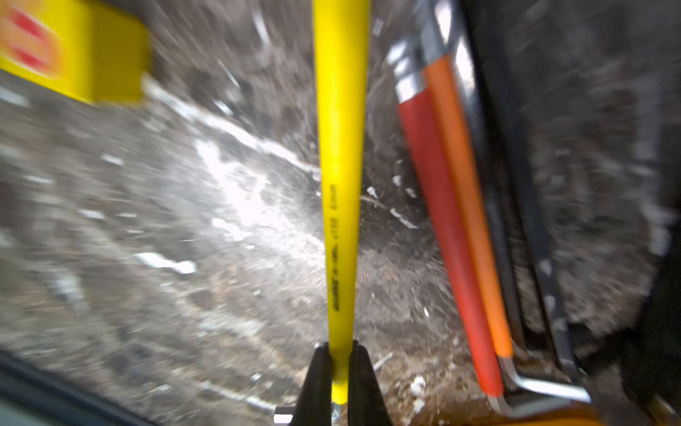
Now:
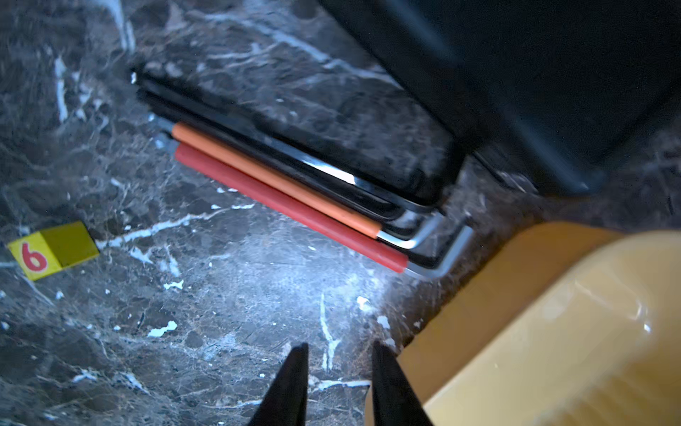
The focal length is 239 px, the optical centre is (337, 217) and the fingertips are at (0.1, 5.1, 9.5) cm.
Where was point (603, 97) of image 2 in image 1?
out of view
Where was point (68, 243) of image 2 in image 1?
[116, 59]
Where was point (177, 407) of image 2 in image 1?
[113, 346]
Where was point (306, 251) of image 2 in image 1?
[417, 311]
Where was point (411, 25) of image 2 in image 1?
out of view
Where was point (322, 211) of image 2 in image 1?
[484, 301]
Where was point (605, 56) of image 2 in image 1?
out of view
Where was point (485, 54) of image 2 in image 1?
out of view
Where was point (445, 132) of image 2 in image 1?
[632, 314]
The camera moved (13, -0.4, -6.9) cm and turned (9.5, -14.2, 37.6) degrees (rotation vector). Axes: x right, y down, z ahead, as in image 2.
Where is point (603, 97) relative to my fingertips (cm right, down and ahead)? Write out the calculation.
Same point in image 1: out of view, so can't triangulate
Estimated depth ≈ 9.7 cm
Right of the camera ≈ 10.9 cm
Down from the camera ≈ -4.6 cm
From the fingertips = (right, down, depth) - fingertips = (10.9, -4.6, 9.7) - (0.1, 5.1, 9.5) = (10.8, -9.7, 0.2) cm
Would the fingertips close on that exact spot? no
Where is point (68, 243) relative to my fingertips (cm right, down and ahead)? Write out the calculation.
Same point in image 1: (116, 59)
Lens distortion: small
Without the rotation = (116, 59) rotated by (-9.5, 14.2, -37.6) degrees = (184, 242)
Disparity in x = 184 - 68 = 116 px
Pixels from centre = 184 - 337 = -153 px
Depth = (focal length * move right - pixels from centre * move ahead) / disparity = (239 * 13 - (-153) * (-6.9)) / 116 = (3107 - 1055.7) / 116 = 2051.3 / 116 = 17.7 cm
Right of the camera = (x - centre x) * depth / focal length = (68 - 337) * 17.7 / 239 = -19.9 cm
Down from the camera = (y - centre y) * depth / focal length = (243 - 217) * 17.7 / 239 = 1.9 cm
From the fingertips = (right, down, depth) - fingertips = (-19.9, 1.9, 17.7) - (0.1, 5.1, 9.5) = (-20.0, -3.2, 8.2) cm
Would the fingertips close on that exact spot? no
